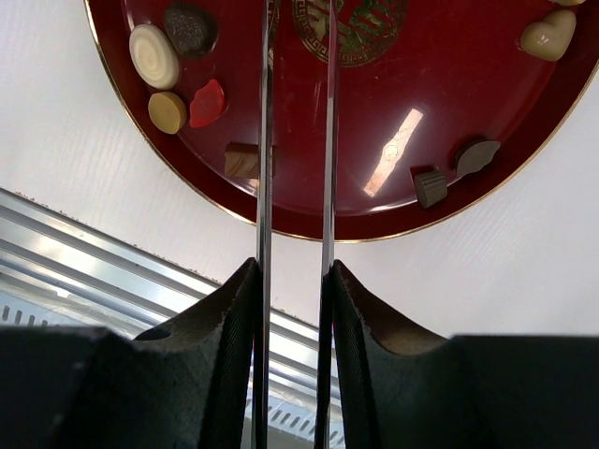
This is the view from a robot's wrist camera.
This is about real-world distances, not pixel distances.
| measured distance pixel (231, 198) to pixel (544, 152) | 0.227 meters |
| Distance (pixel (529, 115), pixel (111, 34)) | 0.272 meters |
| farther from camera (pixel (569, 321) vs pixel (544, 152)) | Pixel (569, 321) |
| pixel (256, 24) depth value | 0.227 meters |
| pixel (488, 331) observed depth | 0.327 meters |
